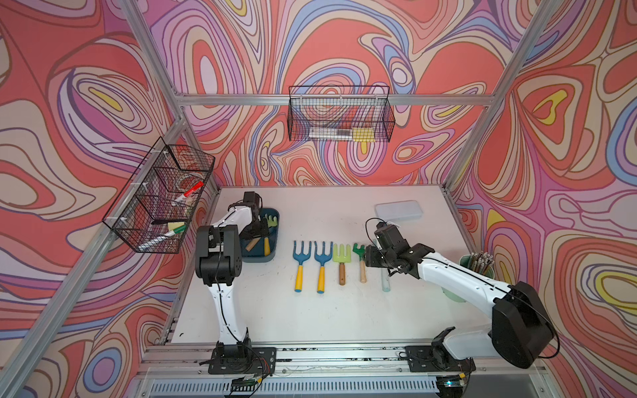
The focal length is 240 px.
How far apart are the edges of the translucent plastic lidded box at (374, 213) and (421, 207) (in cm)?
22.0
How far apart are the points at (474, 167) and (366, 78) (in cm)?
61.0
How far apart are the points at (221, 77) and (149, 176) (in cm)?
42.9
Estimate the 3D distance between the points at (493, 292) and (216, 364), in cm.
77.1
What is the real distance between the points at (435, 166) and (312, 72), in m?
0.725
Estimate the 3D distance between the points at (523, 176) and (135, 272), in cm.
126.5
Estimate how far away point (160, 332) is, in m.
0.849
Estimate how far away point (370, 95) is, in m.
0.924
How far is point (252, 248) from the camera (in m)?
0.996
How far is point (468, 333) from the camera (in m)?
0.572
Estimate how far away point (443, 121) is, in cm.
100.7
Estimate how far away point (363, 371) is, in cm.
74.1
